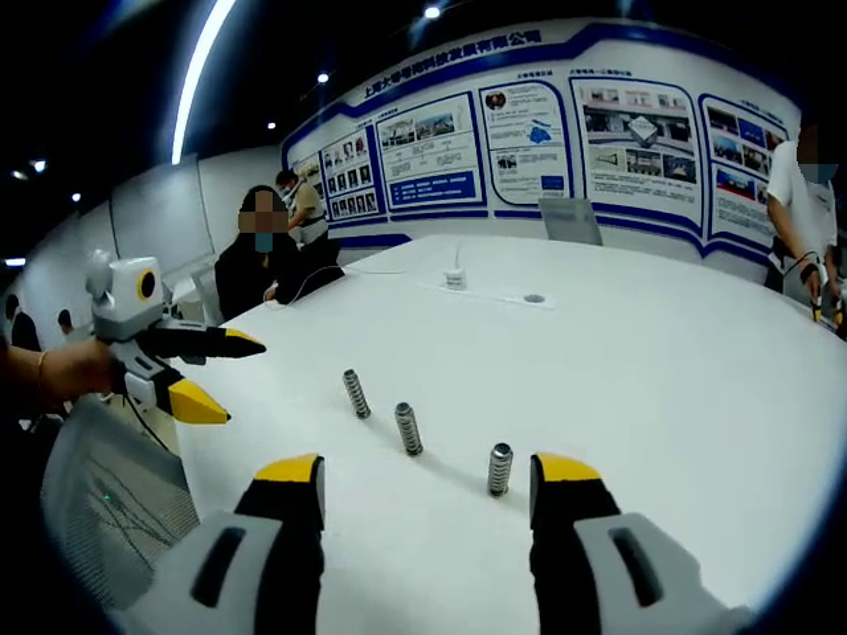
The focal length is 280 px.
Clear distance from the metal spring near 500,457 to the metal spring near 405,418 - 2.8in
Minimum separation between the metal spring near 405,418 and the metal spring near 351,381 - 2.7in
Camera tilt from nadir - 65 deg
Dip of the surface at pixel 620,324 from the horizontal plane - 0 deg
